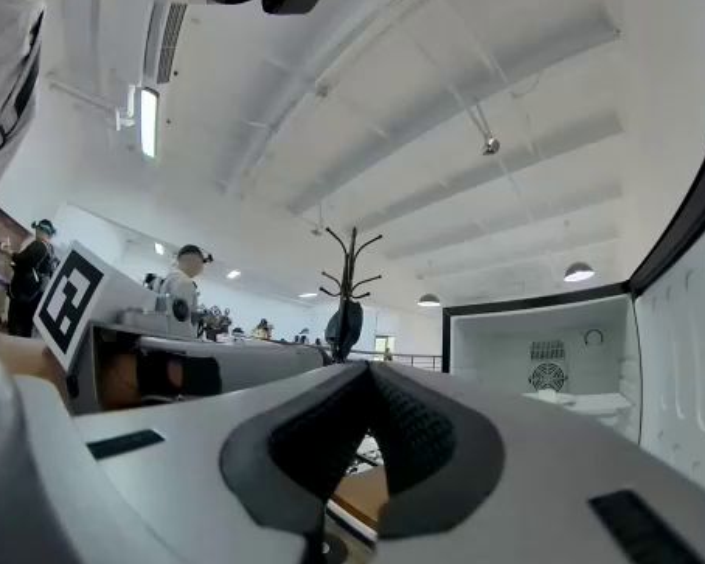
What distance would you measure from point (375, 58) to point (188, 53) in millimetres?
2663

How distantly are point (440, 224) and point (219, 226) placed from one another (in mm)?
5263

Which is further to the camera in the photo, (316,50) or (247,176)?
(247,176)

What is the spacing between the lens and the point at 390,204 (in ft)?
16.062

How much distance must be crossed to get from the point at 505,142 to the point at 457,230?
8.020ft

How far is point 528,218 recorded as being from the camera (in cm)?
425.6

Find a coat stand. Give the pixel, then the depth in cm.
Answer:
(350, 283), 171.1 cm

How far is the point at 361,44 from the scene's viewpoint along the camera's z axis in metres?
1.863

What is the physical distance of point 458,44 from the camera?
174.5 cm

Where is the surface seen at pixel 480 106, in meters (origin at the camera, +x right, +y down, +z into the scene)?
(1.814, -2.424, 2.451)

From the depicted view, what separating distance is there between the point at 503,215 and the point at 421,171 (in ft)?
7.153

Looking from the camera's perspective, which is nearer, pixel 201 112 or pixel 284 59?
pixel 284 59

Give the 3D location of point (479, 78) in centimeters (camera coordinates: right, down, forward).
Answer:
(166.2, -261.5, 211.0)

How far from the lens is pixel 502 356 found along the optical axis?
0.734 meters

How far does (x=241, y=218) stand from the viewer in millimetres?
5305

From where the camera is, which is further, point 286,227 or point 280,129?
point 286,227

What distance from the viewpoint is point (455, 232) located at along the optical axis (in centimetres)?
520.8

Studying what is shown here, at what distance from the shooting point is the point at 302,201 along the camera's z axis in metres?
5.192
